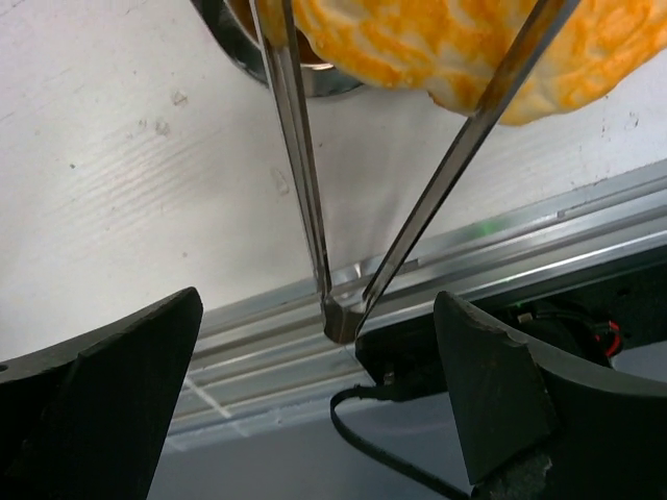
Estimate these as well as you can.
> what is distance of the point at [603, 295] to the camera
Measure in millimetres.
Looks like 218 mm.
> The point at [29, 197] and the point at [623, 114]: which one is nearer to the camera?
The point at [623, 114] is closer.
> Farther one, the point at [253, 155] or the point at [516, 270]?
The point at [516, 270], it's more distant.
> The point at [511, 141] is how far from the camera? Measure in millimetres.
Close to 167 mm.
> What's the depth to the point at [636, 341]? Measure in millimetres.
About 243 mm from the camera.
